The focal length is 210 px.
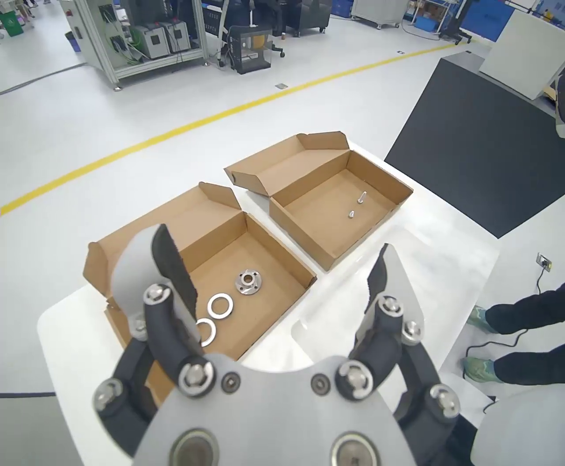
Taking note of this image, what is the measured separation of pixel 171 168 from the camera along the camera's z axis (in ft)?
5.487

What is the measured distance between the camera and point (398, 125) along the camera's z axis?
87.66 inches

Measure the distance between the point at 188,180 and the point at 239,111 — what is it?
3.596ft

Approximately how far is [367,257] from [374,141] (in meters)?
1.963

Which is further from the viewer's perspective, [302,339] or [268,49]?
[268,49]

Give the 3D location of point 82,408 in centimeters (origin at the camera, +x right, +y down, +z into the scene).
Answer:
(-32.9, 29.5, 32.2)

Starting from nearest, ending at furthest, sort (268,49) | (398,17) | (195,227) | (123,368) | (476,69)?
(123,368)
(195,227)
(476,69)
(268,49)
(398,17)

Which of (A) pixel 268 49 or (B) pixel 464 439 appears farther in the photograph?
(A) pixel 268 49

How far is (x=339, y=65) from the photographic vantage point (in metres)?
3.044

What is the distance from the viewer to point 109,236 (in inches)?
21.70

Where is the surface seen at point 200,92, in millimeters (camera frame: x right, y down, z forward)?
(-867, -1661, 2380)

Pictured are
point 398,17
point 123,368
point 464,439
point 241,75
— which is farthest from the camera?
point 398,17

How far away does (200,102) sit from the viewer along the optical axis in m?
2.268

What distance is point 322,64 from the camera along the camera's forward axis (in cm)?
301.7

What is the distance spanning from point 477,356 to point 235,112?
2.688 meters

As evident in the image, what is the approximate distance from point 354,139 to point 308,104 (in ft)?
2.429

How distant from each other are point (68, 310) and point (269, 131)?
200.0 cm

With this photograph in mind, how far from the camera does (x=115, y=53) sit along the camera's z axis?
2.163 meters

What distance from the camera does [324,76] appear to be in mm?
2787

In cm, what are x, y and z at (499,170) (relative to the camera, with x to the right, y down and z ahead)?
(101.1, -29.4, 87.6)

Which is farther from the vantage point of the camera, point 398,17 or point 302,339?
point 398,17

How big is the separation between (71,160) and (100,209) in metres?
0.735

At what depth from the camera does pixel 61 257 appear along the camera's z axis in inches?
47.85
